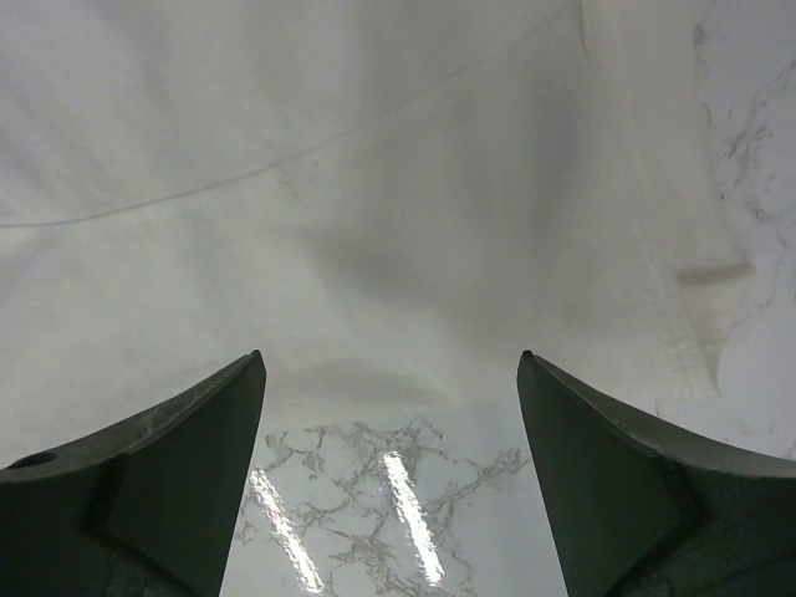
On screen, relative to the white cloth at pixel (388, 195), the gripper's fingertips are lower.
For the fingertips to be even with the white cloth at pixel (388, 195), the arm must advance 6 cm.
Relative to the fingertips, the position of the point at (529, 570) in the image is lower.
